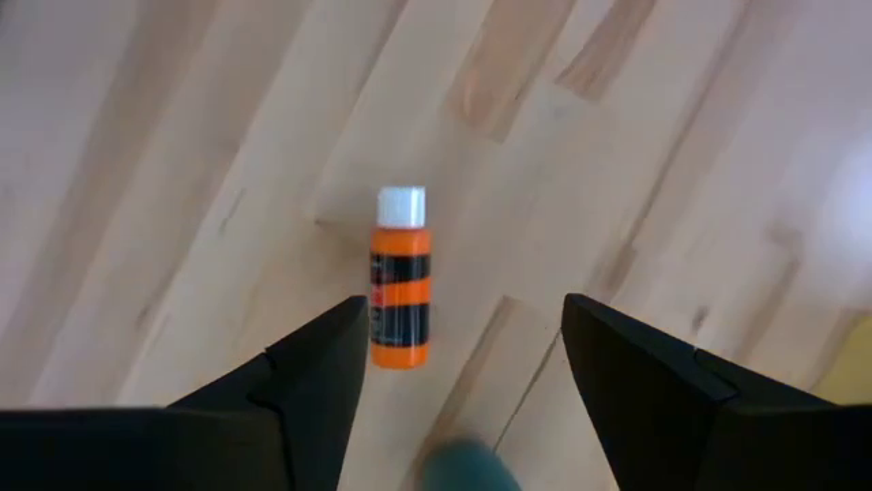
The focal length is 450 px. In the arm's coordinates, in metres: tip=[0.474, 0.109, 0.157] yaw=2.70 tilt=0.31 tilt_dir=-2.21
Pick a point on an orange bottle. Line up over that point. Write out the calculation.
Orange bottle: pixel (398, 281)
Going straight down, the gripper lands at: (434, 257)
Error right in the picture: about -0.021 m
Error up in the picture: about -0.010 m
Picture right, in the arm's axes = (cos(yaw), sin(yaw)) = (cos(2.70), sin(2.70)) = (-0.904, 0.427)
Picture up, in the arm's axes = (-sin(yaw), cos(yaw)) = (-0.427, -0.904)
Move = error right * picture right + error up * picture up = -0.021 * (-0.904, 0.427) + (-0.010) * (-0.427, -0.904) = (0.023, 0.000) m
Target = tip + move = (0.474, 0.109) + (0.023, 0.000) = (0.497, 0.109) m
Length of the move = sqrt(0.023^2 + 0.000^2) = 0.023 m
Lined up before moving (within 0.02 m)? 0.023 >= 0.02, so no
